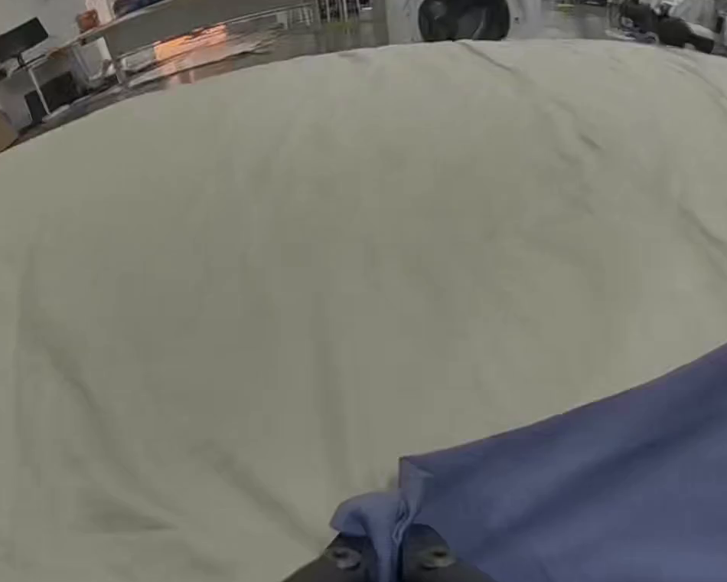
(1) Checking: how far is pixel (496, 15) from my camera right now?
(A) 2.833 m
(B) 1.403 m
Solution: B
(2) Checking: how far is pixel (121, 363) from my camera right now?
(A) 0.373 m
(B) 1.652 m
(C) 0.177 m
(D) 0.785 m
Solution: C
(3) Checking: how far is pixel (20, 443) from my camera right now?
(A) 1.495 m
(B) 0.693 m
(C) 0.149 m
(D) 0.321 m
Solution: C
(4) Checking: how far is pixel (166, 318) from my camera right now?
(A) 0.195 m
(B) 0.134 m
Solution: A
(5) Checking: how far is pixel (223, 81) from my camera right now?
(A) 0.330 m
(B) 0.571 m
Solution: B
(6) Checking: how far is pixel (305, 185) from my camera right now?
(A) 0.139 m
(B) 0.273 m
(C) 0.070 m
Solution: B
